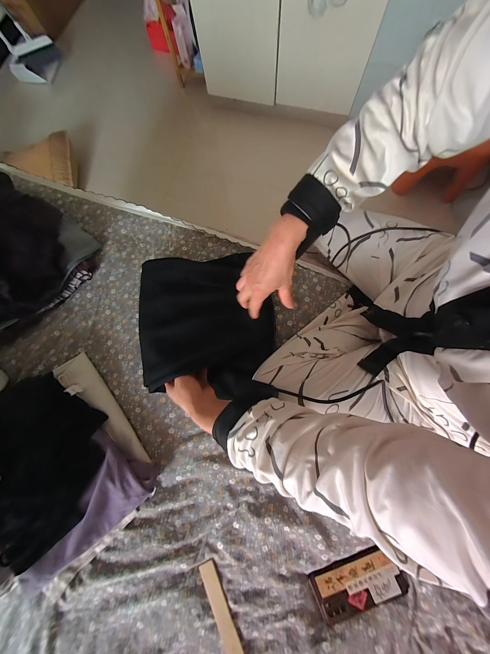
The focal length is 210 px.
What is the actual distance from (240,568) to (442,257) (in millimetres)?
702

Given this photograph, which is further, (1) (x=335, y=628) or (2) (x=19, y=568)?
(1) (x=335, y=628)

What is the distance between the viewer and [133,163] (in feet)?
4.707

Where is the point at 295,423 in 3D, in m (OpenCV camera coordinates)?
(0.060, 0.116, 0.249)

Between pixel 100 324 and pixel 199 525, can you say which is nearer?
pixel 199 525

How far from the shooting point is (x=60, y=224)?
1.676 feet

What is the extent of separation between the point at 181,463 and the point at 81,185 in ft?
5.904

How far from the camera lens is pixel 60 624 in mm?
391

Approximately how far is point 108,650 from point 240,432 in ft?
1.743

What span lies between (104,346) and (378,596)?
75.3 centimetres

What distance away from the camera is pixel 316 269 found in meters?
0.523

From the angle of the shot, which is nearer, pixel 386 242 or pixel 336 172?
pixel 336 172

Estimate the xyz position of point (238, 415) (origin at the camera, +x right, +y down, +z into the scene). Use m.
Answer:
(-0.009, 0.120, 0.282)

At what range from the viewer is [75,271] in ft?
1.621

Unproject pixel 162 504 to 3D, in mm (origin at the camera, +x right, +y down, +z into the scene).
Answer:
(-169, 362, 423)

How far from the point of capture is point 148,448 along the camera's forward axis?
1.475 feet

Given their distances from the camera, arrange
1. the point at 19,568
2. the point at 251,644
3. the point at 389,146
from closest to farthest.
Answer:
the point at 389,146 < the point at 19,568 < the point at 251,644

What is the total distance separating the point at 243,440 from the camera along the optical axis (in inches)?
10.33

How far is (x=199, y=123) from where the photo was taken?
4.529ft

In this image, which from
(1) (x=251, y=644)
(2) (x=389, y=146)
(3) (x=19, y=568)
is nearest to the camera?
(2) (x=389, y=146)

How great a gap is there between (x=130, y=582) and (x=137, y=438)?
0.828 feet

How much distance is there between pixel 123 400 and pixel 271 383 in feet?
1.143

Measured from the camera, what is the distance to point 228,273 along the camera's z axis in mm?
441
